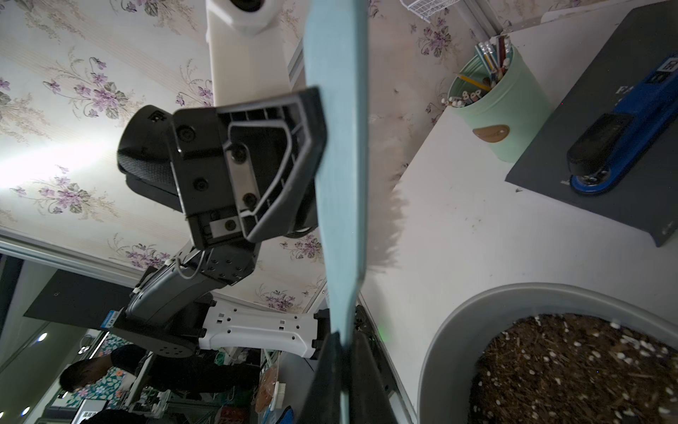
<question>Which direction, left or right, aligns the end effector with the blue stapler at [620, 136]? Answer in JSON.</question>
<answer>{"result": "right"}</answer>
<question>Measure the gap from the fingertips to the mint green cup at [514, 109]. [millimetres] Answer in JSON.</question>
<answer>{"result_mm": 401}</answer>
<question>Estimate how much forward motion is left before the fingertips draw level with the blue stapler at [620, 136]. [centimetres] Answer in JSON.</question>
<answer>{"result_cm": 18.7}</answer>
